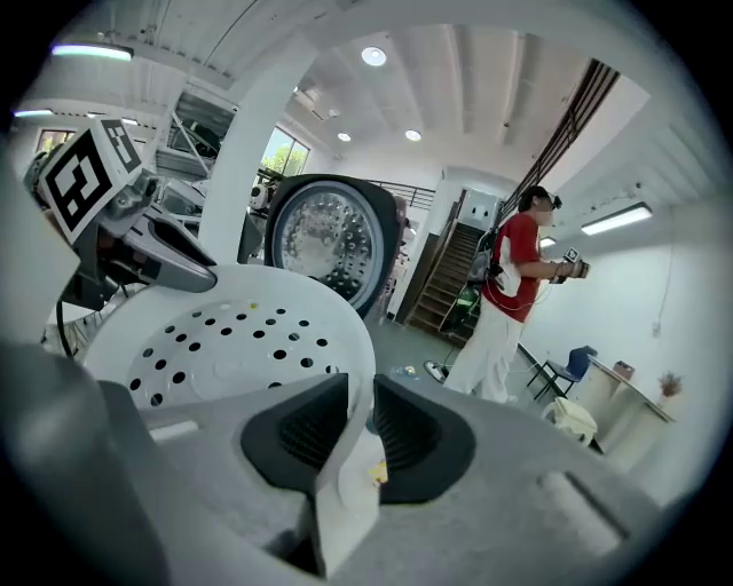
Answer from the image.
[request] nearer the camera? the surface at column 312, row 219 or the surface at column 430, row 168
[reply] The surface at column 312, row 219
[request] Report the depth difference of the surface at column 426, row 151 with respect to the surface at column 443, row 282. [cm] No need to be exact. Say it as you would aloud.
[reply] One hundred eighty-one centimetres
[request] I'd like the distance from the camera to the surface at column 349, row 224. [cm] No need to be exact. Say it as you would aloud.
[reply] Twenty-five centimetres
